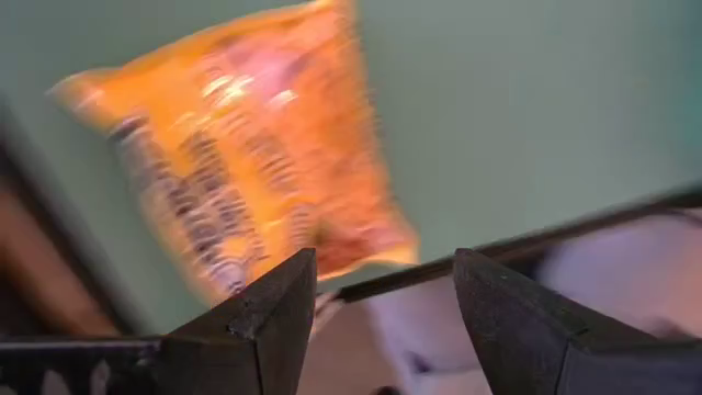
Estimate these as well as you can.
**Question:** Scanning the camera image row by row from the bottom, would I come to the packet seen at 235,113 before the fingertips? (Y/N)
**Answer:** N

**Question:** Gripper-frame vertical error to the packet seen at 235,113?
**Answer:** up: 3.7 cm

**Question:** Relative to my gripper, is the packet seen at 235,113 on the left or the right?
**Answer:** left

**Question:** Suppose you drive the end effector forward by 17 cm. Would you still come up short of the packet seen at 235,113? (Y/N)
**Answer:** N

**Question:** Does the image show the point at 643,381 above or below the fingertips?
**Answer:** below

